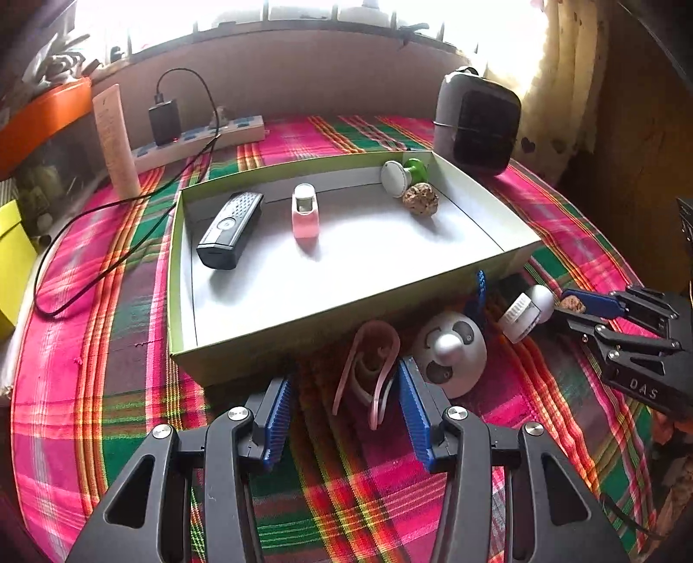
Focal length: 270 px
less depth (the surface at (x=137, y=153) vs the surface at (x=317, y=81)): The surface at (x=137, y=153).
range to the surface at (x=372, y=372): 11.6 cm.
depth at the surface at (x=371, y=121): 42.2 cm.
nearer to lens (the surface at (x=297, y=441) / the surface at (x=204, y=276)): The surface at (x=297, y=441).
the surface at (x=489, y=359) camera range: 13.6 cm.
